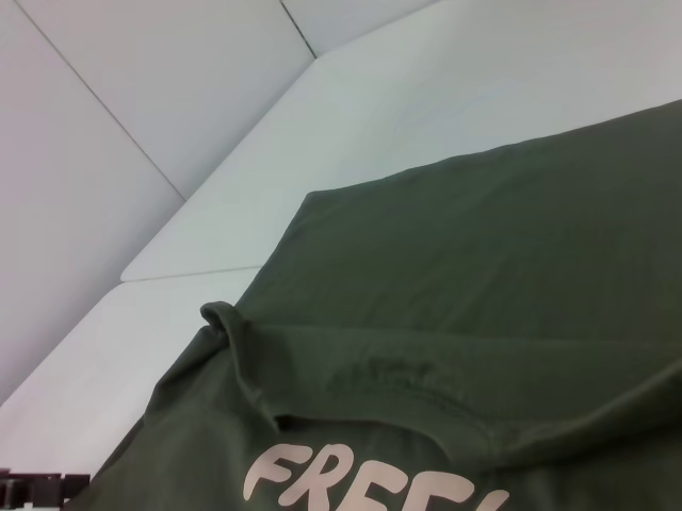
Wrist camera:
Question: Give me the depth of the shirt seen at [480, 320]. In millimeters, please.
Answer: 410

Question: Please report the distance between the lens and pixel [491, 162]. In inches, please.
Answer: 22

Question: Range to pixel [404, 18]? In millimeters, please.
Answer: 1077

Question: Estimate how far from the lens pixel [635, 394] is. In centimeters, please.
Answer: 30

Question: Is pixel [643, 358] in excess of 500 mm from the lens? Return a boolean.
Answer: False

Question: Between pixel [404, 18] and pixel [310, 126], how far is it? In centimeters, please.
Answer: 29

